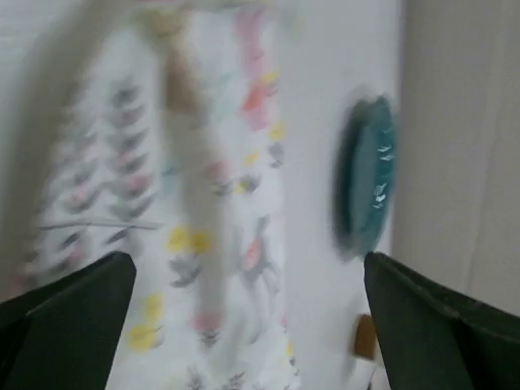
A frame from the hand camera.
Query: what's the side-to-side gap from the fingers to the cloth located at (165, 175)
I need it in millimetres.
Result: left: 40 millimeters
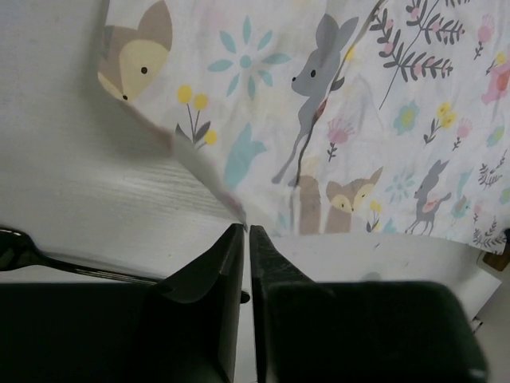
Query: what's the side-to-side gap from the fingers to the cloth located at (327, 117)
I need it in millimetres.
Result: right: 50 millimeters
